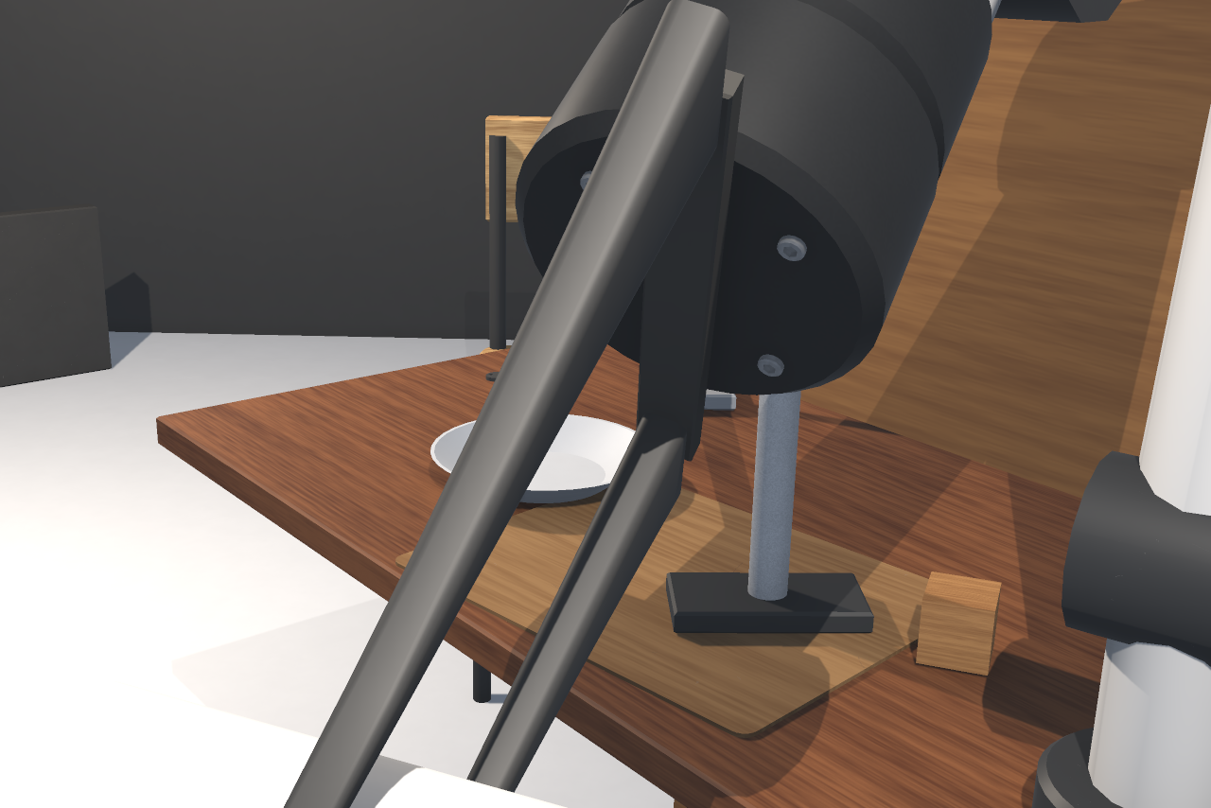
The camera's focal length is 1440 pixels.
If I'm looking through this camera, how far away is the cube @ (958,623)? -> 85.9 centimeters.
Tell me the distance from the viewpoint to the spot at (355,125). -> 399.7 centimeters.
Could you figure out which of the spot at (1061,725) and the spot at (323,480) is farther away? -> The spot at (323,480).
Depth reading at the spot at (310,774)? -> 16.6 centimeters.
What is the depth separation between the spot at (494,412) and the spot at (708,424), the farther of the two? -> 111.2 centimeters.
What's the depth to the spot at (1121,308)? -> 125.6 centimeters.
